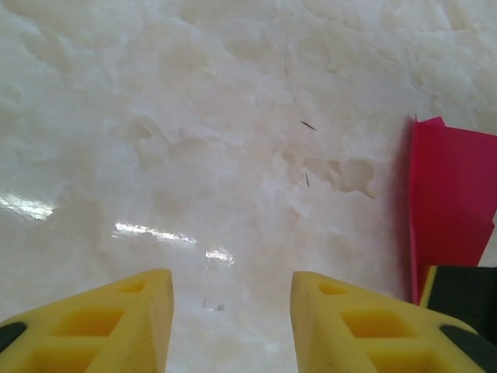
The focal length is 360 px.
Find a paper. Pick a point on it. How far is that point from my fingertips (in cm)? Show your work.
Where the fingertips would meet: pixel (233, 287), depth ≈ 9.4 cm
Paper: pixel (460, 169), depth ≈ 26.7 cm
Forward = object depth - fingertip depth = 26.7 - 9.4 = 17.3 cm
Right of the fingertips ≈ 17.2 cm
Down from the fingertips ≈ -2.5 cm
Total distance = √(forward² + right² + down²) = √(17.3² + 17.2² + (-2.5)²) = 24.5 cm
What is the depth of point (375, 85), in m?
0.28
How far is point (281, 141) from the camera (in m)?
0.24
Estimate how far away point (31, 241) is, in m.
0.18
